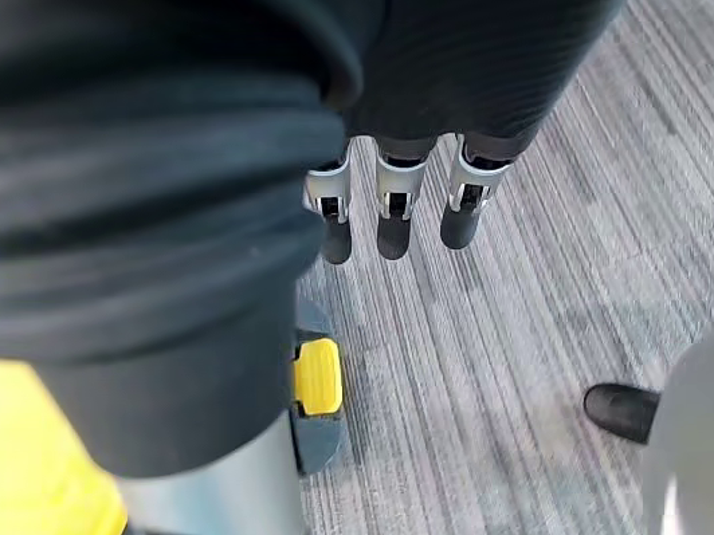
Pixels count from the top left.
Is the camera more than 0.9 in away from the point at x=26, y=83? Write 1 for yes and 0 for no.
1
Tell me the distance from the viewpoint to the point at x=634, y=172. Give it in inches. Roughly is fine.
~22 in
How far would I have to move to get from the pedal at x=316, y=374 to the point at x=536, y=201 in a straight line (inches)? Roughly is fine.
~17 in
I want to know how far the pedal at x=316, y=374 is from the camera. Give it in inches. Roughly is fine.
~26 in
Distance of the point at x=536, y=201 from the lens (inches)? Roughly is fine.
~24 in
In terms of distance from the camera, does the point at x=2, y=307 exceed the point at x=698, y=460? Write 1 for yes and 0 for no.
0
